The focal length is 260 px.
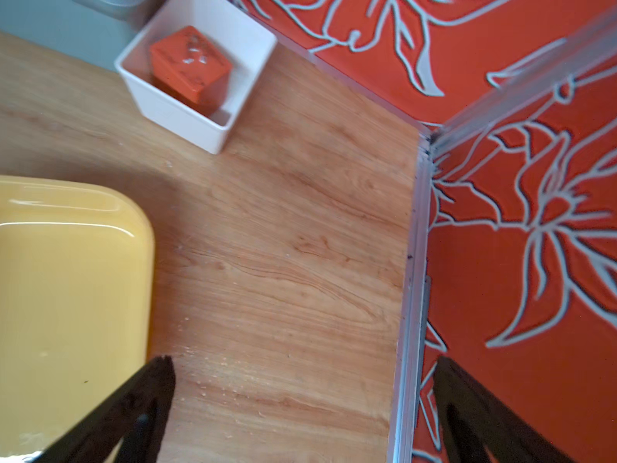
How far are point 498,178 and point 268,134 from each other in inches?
14.45

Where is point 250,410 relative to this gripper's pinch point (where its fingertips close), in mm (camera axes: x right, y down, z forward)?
(-62, 128, 183)

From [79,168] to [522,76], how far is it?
2.012 feet

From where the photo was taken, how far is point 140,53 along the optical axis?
25.2 centimetres

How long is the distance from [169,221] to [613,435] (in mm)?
463

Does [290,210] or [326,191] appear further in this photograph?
[326,191]

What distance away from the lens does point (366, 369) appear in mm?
345

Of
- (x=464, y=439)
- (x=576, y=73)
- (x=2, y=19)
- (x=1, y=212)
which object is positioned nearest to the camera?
(x=464, y=439)

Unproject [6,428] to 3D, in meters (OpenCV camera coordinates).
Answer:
(-0.237, 0.144, 0.205)

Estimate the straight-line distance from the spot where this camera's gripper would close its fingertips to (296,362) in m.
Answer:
0.234

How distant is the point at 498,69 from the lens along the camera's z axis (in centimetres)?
41.3

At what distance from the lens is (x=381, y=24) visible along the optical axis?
398 mm

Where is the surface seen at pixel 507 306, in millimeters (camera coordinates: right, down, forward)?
(263, 92, 344)

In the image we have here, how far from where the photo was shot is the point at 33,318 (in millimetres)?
225

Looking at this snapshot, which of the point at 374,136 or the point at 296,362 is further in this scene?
the point at 374,136

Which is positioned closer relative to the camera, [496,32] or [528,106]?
[496,32]

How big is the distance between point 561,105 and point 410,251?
10.94 inches

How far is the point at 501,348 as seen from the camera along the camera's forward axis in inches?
13.23

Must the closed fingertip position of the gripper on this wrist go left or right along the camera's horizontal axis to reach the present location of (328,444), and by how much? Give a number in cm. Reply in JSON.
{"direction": "right", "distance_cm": 2.3}

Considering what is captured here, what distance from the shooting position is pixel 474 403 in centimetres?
7.3

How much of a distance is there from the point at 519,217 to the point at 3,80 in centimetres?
62.5

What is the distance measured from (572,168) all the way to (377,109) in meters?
0.285

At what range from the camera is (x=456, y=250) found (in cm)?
44.3

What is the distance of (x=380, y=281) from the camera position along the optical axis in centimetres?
38.5

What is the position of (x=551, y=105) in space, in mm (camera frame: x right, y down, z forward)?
(351, -169, 371)

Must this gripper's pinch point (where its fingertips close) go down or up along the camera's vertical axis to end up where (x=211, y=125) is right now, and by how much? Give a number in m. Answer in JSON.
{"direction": "up", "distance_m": 0.149}

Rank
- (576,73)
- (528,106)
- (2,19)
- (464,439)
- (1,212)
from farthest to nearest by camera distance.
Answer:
(528,106), (576,73), (2,19), (1,212), (464,439)
